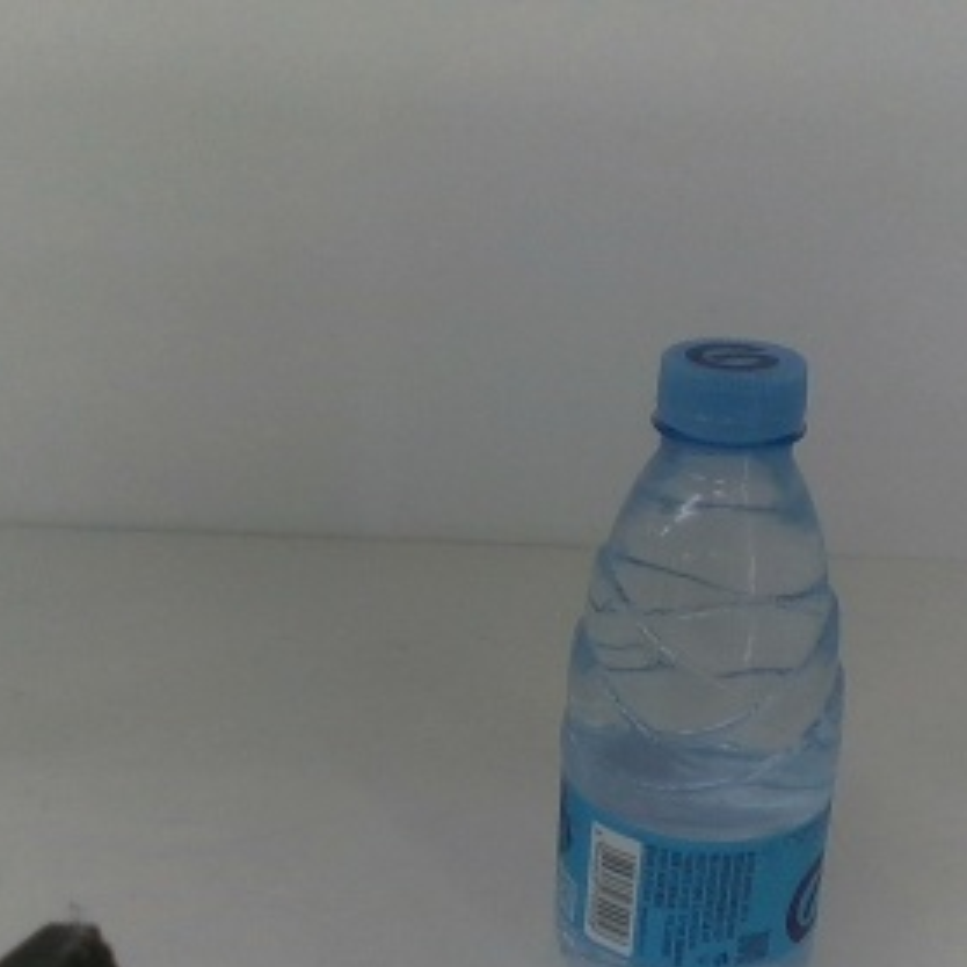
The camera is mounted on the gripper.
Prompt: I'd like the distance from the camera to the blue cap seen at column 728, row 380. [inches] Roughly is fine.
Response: 13 inches

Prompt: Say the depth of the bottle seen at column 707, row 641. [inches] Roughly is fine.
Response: 14 inches

